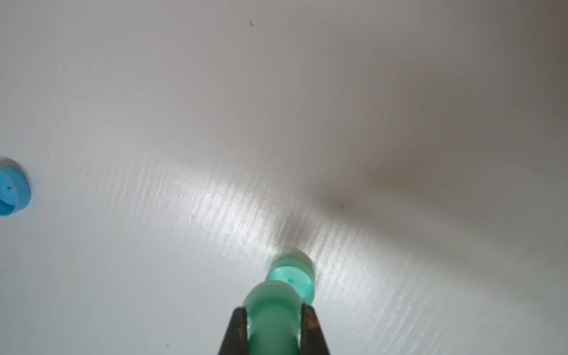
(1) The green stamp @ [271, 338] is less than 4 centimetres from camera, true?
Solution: No
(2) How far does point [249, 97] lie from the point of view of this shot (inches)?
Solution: 5.0
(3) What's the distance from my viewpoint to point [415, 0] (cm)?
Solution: 11.3
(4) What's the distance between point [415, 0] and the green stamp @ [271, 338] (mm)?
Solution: 128
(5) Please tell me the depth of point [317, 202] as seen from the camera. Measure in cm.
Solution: 13.6
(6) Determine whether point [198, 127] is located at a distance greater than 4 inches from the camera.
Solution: Yes
